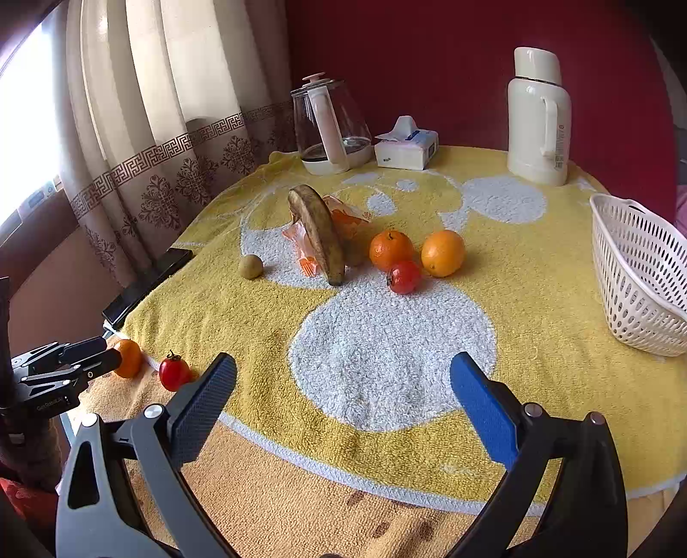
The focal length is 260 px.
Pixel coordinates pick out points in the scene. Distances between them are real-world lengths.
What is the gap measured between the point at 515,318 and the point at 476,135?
88.8cm

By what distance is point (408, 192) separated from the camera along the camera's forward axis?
0.35m

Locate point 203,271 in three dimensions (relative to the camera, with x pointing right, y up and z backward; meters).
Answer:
(-0.180, 0.013, -0.314)

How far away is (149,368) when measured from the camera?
0.666 feet

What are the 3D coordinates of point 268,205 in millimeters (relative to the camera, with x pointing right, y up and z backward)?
(-118, 125, -409)

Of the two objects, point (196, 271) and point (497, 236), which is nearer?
point (497, 236)

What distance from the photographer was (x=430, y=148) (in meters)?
0.43

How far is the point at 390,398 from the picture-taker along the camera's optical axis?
0.15 metres

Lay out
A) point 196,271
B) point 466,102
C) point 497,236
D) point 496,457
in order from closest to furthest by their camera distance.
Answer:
point 496,457
point 497,236
point 196,271
point 466,102

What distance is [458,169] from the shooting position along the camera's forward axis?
404 millimetres

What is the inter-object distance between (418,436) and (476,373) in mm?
68

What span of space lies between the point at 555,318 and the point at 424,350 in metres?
0.12

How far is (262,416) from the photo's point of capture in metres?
0.15

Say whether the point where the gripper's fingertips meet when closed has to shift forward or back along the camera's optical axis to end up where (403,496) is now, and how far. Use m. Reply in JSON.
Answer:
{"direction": "back", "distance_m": 0.028}

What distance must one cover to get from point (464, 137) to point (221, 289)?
95.0cm

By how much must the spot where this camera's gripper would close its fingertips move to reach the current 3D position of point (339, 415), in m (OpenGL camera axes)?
(-0.001, -0.046, -0.018)

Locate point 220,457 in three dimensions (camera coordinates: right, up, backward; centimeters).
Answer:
(-8.1, -11.9, -13.6)

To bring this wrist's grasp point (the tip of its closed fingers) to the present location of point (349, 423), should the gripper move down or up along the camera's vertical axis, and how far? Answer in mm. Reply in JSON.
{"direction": "down", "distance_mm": 48}

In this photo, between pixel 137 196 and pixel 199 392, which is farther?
pixel 137 196

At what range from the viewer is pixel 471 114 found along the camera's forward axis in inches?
28.50

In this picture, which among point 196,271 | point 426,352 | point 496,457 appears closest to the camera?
point 496,457

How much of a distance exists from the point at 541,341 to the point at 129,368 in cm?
36.4

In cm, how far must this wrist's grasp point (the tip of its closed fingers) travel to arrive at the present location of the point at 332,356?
5.9

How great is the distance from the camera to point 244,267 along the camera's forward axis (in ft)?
0.89

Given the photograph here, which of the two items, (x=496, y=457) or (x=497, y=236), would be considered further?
(x=497, y=236)

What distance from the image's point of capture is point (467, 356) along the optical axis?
0.10 meters

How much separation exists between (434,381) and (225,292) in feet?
0.74
